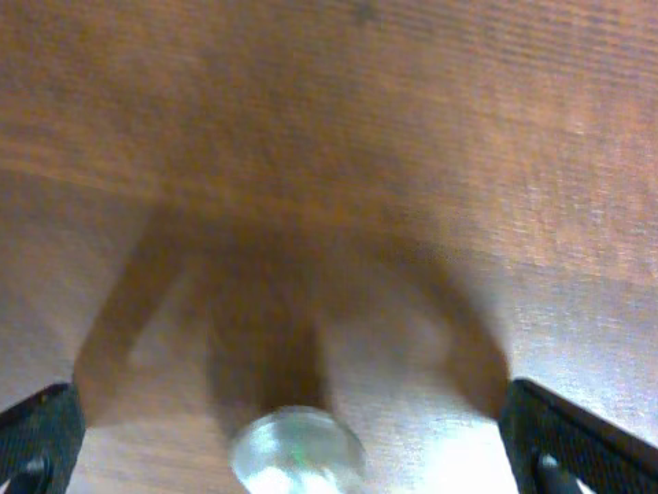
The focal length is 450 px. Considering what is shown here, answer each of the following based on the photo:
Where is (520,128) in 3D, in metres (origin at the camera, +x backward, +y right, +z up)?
(-0.092, 0.038, 0.024)

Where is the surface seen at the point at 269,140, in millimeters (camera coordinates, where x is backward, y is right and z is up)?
(-89, -12, 21)

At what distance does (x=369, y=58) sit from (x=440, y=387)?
0.071 metres

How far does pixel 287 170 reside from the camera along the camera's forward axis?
0.297ft

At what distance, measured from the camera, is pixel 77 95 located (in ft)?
0.277

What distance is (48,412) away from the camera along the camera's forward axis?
79mm

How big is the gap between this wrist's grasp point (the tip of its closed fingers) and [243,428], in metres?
0.014

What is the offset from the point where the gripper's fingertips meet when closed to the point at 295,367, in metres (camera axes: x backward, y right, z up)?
(-0.003, 0.001, 0.008)

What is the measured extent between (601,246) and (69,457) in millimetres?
119

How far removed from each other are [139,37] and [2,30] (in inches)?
1.06

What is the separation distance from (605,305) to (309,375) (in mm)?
66

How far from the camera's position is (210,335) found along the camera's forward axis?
0.311ft

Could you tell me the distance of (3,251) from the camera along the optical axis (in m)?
0.088

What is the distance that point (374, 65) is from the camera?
0.289 ft

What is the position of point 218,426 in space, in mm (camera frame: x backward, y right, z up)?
(-99, -25, -40)

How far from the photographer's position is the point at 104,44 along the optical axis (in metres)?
0.083

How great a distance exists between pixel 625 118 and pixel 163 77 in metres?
0.093

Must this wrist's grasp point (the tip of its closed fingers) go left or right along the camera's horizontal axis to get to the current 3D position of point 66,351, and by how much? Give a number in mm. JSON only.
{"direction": "left", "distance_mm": 49}

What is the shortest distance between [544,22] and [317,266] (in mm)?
65

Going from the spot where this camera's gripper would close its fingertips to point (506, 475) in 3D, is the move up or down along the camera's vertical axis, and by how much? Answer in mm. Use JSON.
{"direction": "down", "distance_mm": 19}

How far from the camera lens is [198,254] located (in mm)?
92

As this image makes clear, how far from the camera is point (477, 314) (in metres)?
0.099
